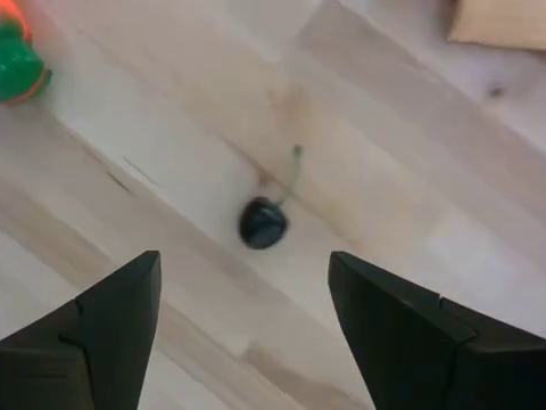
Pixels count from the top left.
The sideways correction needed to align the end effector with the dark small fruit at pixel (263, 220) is 1 cm to the right.
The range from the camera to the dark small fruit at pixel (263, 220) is 18 cm.
